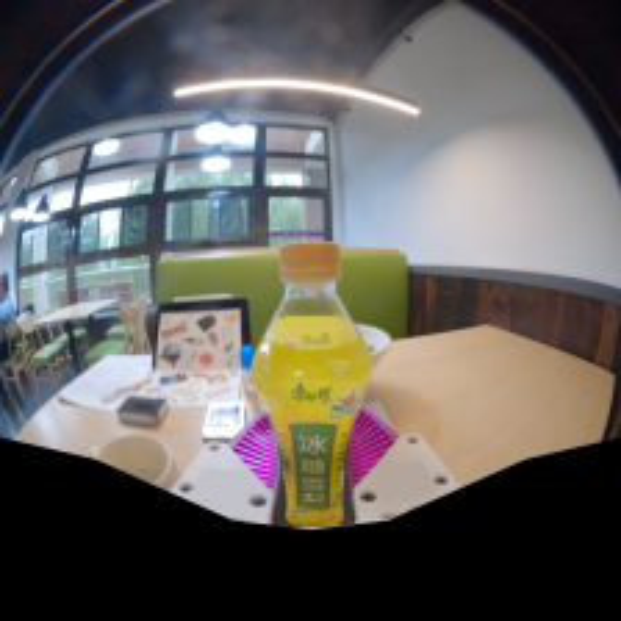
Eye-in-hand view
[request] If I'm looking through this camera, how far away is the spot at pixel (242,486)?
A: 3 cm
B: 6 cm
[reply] B
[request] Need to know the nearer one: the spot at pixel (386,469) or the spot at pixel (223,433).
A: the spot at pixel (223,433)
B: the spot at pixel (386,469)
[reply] B
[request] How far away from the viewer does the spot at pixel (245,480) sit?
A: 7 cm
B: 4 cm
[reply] A
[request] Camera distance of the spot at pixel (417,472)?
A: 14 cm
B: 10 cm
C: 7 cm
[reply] C
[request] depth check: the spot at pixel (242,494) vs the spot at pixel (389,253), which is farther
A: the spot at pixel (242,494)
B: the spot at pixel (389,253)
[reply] B
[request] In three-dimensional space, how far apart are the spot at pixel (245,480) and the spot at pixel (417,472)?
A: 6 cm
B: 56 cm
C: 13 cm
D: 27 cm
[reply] A
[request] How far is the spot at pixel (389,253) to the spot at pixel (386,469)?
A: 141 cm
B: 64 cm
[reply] A
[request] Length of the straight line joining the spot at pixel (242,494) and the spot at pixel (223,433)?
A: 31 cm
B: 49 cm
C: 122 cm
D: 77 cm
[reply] A
